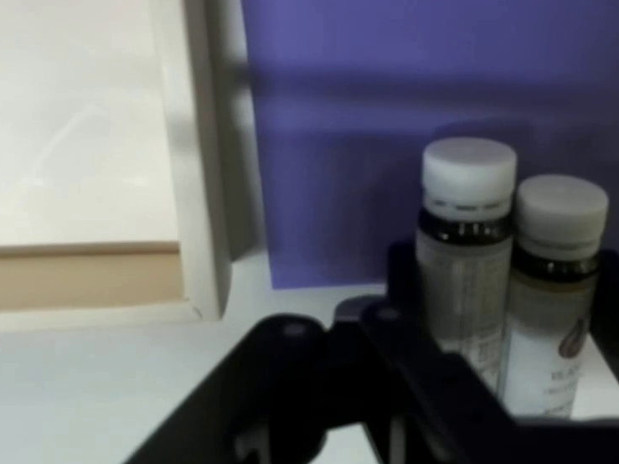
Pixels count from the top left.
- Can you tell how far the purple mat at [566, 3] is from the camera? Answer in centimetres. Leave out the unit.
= 14
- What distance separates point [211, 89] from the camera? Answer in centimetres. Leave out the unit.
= 15
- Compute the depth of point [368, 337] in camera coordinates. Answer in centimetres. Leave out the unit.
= 12
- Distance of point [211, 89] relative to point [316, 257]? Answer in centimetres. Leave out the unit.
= 5
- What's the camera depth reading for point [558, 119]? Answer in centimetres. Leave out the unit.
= 15
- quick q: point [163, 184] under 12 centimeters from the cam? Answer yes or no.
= No
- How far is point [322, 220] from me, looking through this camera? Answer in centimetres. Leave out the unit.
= 17
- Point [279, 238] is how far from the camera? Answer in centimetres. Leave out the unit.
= 17
